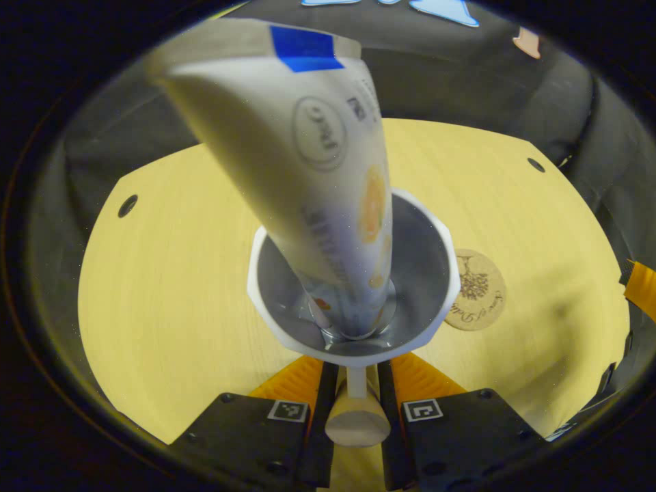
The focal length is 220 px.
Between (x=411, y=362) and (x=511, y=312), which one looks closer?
(x=411, y=362)

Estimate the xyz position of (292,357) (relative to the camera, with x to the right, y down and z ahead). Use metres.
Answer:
(-0.033, 0.107, 0.165)

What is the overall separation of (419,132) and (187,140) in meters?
0.530

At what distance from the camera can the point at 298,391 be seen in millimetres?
80

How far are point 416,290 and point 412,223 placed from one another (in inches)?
1.66

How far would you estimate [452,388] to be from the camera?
0.068m

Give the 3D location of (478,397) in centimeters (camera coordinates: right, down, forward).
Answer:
(6.0, 7.2, 5.2)

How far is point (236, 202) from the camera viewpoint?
0.256m

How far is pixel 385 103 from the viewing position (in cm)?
37.7

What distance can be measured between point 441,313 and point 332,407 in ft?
0.218

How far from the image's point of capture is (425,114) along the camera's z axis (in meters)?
0.395

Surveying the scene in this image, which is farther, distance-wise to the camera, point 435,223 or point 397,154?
point 397,154

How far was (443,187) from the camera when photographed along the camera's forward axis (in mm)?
255

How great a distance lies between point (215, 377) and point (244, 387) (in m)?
0.032

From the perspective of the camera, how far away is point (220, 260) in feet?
0.706

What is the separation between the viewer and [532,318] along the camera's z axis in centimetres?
15.5

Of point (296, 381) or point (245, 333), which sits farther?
point (245, 333)

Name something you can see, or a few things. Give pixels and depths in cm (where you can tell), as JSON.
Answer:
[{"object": "table", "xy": [173, 287], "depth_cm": 20.1}, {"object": "cup", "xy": [424, 266], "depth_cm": 9.6}, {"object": "toothpaste", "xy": [316, 178]}, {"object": "scoop handle", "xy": [357, 417], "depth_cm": 5.8}, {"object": "coaster", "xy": [475, 290], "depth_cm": 18.0}]
